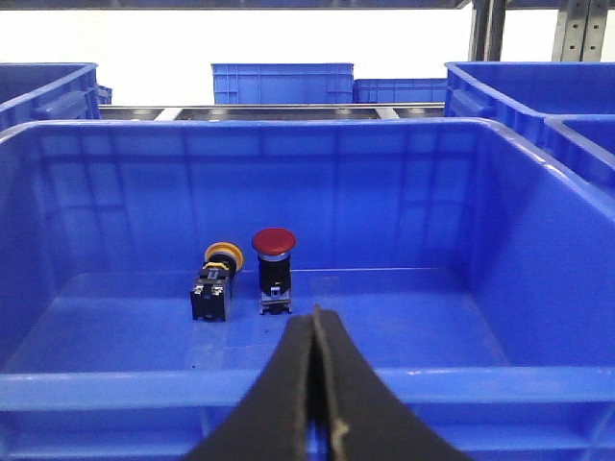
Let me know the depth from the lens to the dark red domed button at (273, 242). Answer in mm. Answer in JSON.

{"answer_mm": 390}

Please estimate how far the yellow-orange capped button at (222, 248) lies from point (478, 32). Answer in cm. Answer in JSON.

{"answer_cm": 120.9}

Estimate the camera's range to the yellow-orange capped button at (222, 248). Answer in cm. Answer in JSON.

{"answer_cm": 45.1}

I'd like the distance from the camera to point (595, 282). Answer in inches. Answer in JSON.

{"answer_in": 10.5}

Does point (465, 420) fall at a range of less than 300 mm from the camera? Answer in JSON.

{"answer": true}

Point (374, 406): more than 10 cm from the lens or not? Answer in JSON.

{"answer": false}

